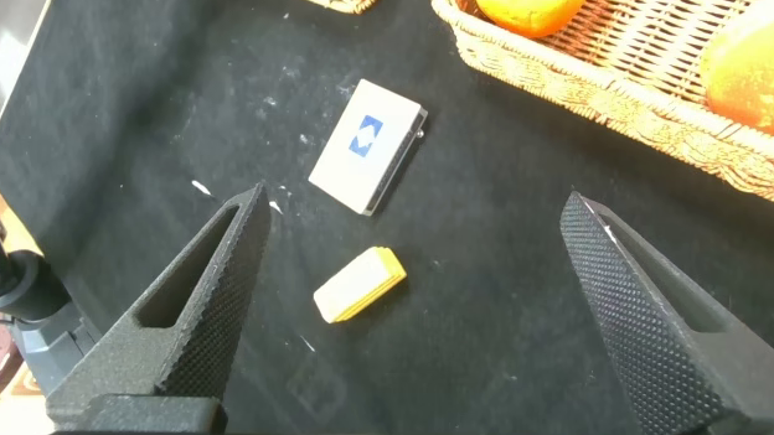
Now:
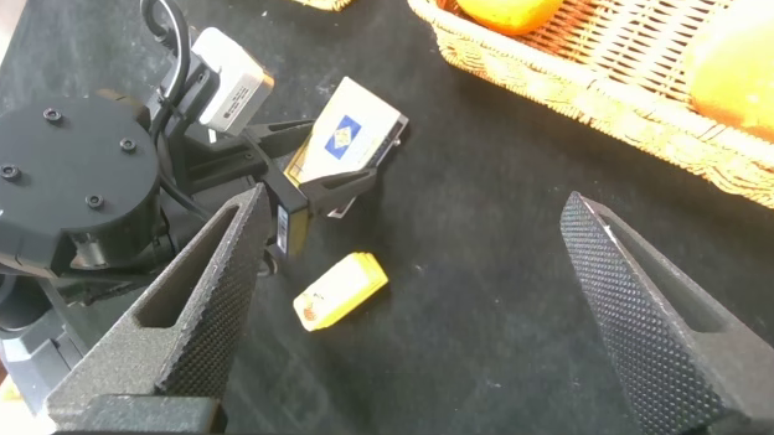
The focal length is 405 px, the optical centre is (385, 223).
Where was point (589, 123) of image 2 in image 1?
[606, 123]
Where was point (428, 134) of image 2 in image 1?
[447, 133]
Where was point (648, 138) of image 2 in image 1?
[664, 137]
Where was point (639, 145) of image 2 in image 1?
[655, 145]
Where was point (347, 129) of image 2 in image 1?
[370, 128]
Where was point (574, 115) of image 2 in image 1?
[591, 116]
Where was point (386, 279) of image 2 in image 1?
[404, 273]
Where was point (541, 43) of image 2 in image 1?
[559, 46]
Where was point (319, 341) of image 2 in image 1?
[337, 333]
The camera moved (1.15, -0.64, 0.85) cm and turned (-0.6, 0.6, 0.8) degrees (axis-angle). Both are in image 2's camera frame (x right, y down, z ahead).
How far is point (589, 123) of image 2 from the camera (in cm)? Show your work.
Same point in image 1: (606, 123)
Lens distortion: small
With the camera's turn undone = (606, 123) rotated by (0.6, -0.6, -0.8) degrees = (600, 116)
Parallax in x = 600 - 589 = 11 px
Pixels from centre = 600 - 385 = 215 px
Depth = (focal length · move right - pixels from centre · move ahead) / parallax = (405 · 1.15 - 215 · 0.85) / 11 = (465.75 - 182.75) / 11 = 283 / 11 = 25.7 cm
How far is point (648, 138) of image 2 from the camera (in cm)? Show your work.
Same point in image 1: (664, 137)
Lens distortion: small
With the camera's turn undone = (664, 137) rotated by (0.6, -0.6, -0.8) degrees = (657, 129)
Parallax in x = 657 - 648 = 9 px, too small to triangulate
Depth by eye ≈ 22.7 cm
